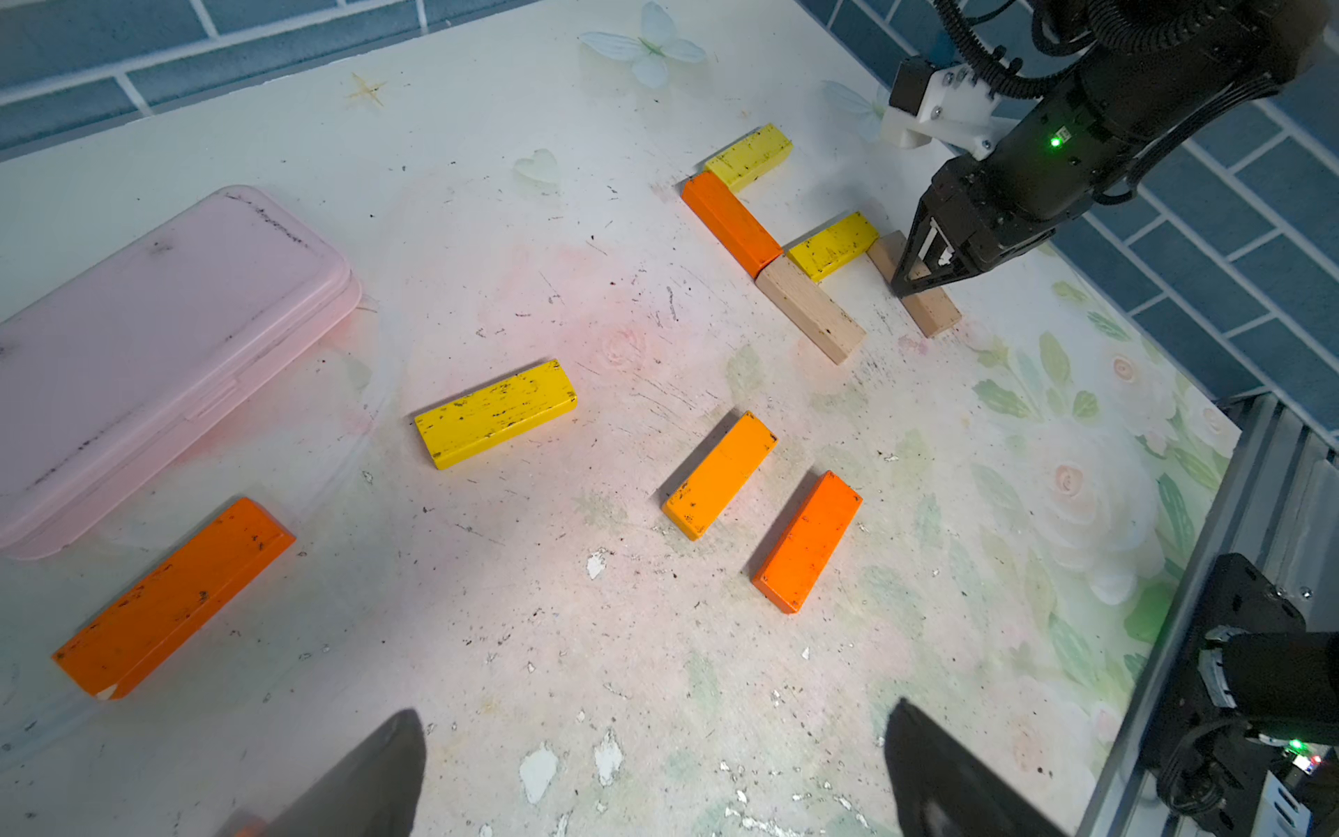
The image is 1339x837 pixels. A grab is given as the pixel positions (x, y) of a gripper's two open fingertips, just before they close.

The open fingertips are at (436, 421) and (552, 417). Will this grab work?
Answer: No

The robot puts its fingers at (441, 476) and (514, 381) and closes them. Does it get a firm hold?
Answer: No

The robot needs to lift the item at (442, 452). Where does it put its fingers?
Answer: [[484, 379], [520, 455]]

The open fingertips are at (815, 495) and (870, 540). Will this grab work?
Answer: No

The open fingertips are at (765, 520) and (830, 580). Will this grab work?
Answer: Yes

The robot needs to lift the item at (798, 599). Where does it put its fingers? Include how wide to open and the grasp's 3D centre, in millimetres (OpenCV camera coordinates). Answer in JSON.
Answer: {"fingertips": [[772, 511], [835, 568]], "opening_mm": 52, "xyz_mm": [95, 57, 301]}

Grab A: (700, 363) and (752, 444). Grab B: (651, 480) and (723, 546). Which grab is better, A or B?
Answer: B

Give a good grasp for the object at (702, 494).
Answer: [[692, 447], [748, 504]]

